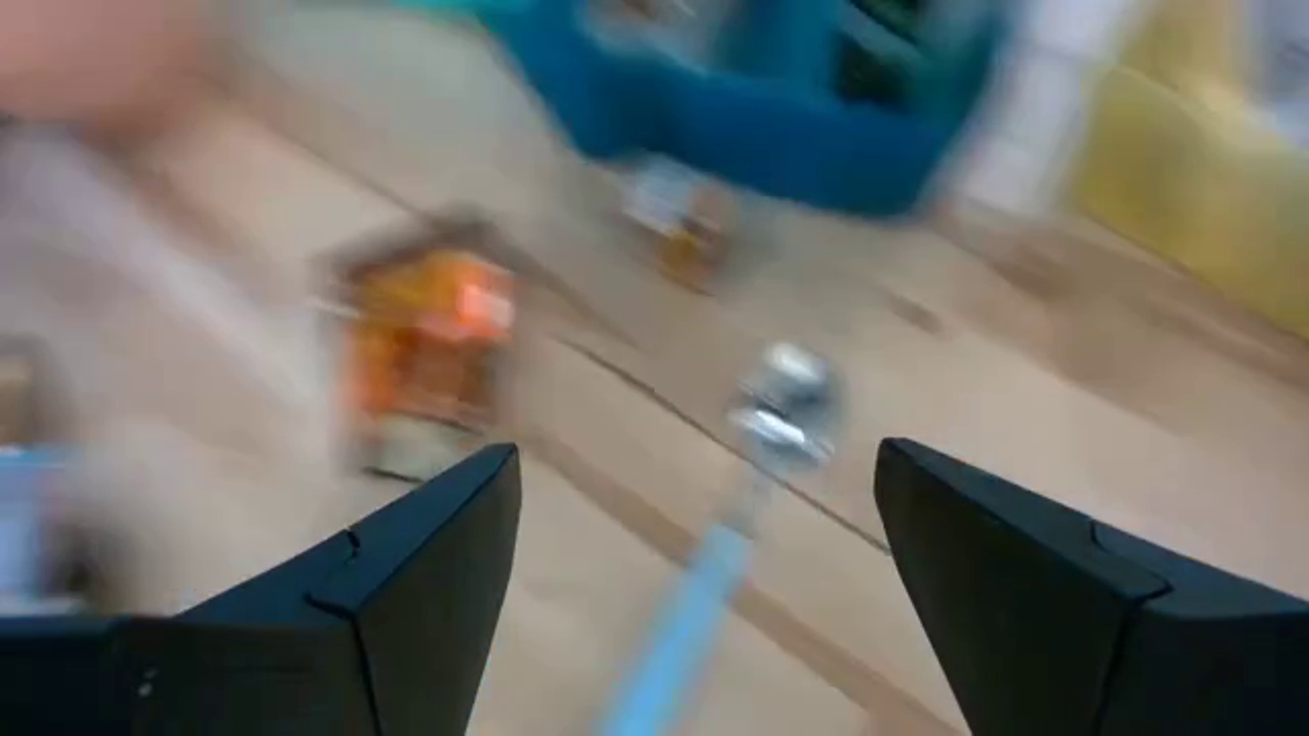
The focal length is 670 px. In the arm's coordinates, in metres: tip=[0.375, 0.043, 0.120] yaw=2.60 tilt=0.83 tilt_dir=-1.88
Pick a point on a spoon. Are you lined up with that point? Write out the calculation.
Spoon: pixel (735, 514)
Going straight down, the gripper lands at: (776, 578)
Offset right in the picture: about -0.012 m
Offset up in the picture: about 0.022 m
Picture right, in the arm's axes = (cos(yaw), sin(yaw)) = (cos(2.60), sin(2.60)) = (-0.857, 0.516)
Picture up, in the arm's axes = (-sin(yaw), cos(yaw)) = (-0.516, -0.857)
Move = offset right * picture right + offset up * picture up = -0.012 * (-0.857, 0.516) + 0.022 * (-0.516, -0.857) = (-0.001, -0.025) m
Target = tip + move = (0.375, 0.043) + (-0.001, -0.025) = (0.374, 0.018) m
Distance to move = sqrt((-0.001)^2 + (-0.025)^2) = 0.025 m
Lined up (within 0.02 m)? 0.025 >= 0.02, so no
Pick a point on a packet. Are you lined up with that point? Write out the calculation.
Packet: pixel (420, 348)
Going straight down, the gripper lands at: (776, 578)
Offset right in the picture: about -0.126 m
Offset up in the picture: about 0.084 m
Picture right, in the arm's axes = (cos(yaw), sin(yaw)) = (cos(2.60), sin(2.60)) = (-0.857, 0.516)
Picture up, in the arm's axes = (-sin(yaw), cos(yaw)) = (-0.516, -0.857)
Move = offset right * picture right + offset up * picture up = -0.126 * (-0.857, 0.516) + 0.084 * (-0.516, -0.857) = (0.065, -0.137) m
Target = tip + move = (0.375, 0.043) + (0.065, -0.137) = (0.440, -0.094) m
Distance to move = sqrt(0.065^2 + (-0.137)^2) = 0.152 m
Lined up (within 0.02 m)? 0.152 >= 0.02, so no
